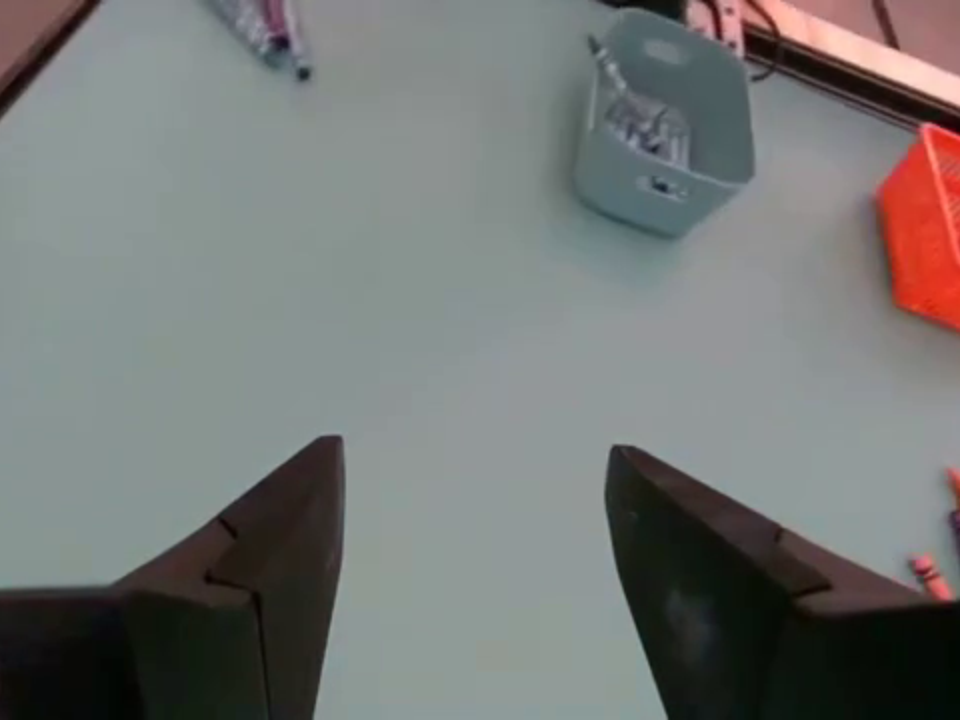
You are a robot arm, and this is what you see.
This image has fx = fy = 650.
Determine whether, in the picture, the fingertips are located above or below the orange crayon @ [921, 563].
Above
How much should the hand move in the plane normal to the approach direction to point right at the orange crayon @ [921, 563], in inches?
Right 10.3 in / down 6.6 in
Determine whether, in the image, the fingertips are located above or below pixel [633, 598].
Above
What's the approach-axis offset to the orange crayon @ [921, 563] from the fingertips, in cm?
19.4 cm
